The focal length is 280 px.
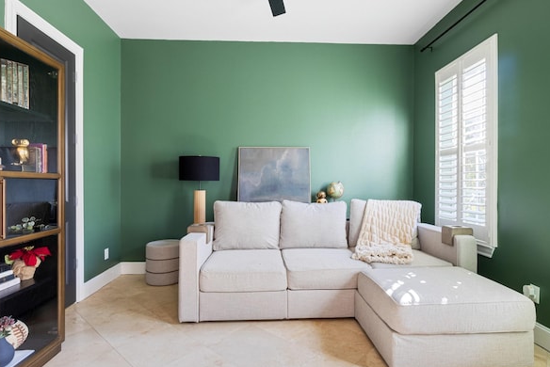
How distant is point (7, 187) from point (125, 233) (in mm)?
1951

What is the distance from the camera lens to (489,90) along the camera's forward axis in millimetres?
2290

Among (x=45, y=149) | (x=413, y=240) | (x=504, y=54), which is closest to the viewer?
(x=45, y=149)

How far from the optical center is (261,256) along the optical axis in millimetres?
2479

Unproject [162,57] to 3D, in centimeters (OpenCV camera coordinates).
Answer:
(-134, -150, 332)

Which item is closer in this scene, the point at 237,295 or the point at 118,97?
the point at 237,295

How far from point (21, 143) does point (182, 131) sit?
5.81 feet

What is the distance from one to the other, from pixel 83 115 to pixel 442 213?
3.73 meters

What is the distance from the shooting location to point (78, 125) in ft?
8.55

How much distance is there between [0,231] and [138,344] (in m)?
1.07

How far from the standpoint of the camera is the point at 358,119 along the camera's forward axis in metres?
3.41

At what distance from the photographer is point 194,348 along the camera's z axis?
71.6 inches

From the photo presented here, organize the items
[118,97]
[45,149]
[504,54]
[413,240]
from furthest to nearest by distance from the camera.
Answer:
[118,97]
[413,240]
[504,54]
[45,149]

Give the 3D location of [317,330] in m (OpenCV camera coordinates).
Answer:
(0.32, 1.09, 2.05)

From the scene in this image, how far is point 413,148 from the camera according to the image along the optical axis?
136 inches

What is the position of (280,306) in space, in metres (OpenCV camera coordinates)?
(0.04, 0.97, 2.18)

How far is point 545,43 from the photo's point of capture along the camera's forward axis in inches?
72.5

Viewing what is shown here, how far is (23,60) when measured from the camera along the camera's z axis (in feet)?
5.33

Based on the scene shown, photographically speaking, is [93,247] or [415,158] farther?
[415,158]

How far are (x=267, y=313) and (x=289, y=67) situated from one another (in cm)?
272

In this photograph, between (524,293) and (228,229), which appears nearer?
(524,293)

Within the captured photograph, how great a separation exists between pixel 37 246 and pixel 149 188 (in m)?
1.64

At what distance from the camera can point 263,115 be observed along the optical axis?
11.0 ft
